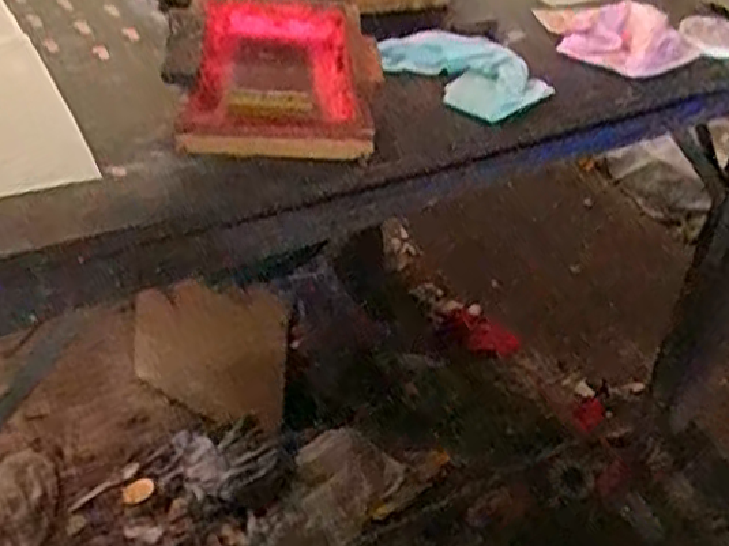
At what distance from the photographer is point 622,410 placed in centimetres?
195.2

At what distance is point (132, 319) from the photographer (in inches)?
76.67

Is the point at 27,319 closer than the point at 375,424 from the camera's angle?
Yes

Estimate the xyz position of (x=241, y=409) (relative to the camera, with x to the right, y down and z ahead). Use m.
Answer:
(-0.278, 0.309, 2.028)

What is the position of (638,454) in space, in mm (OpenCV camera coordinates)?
(597, 395, 1929)

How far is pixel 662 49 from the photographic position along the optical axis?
1278 mm

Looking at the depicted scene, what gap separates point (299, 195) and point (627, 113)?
51.4cm

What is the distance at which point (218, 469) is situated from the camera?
1817mm

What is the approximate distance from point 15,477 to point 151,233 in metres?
1.17

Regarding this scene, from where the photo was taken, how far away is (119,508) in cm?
172.4

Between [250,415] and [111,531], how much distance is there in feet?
1.25

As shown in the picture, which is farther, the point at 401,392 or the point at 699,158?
the point at 401,392

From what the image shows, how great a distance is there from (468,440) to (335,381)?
30.8cm

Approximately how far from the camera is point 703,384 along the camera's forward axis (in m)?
1.98

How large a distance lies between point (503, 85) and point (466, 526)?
98.5 centimetres

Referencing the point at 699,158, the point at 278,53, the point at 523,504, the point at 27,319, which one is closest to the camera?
the point at 27,319

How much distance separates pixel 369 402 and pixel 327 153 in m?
1.02

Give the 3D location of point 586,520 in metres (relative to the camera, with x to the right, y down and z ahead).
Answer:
(0.462, 0.516, 1.847)

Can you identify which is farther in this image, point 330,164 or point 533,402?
point 533,402

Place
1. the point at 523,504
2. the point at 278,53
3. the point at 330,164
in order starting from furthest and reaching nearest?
the point at 523,504, the point at 278,53, the point at 330,164

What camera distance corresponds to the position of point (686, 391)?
77.52 inches

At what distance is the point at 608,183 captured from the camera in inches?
109.89

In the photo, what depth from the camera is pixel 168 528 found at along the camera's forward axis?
5.568 ft
